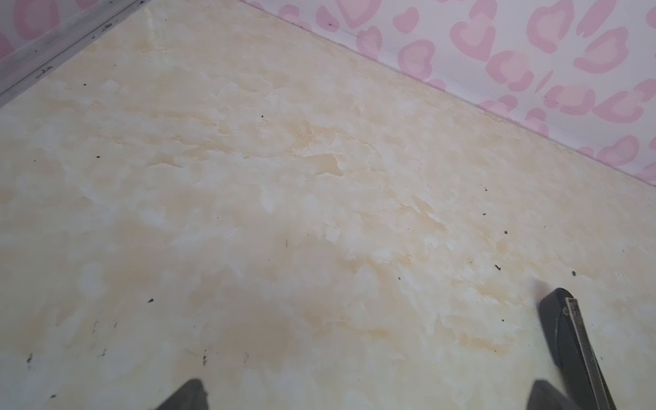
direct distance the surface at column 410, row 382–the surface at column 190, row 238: 20.3 cm
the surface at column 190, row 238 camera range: 28.0 cm
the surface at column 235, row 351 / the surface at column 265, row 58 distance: 33.0 cm
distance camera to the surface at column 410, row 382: 25.3 cm
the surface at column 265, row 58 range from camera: 43.2 cm
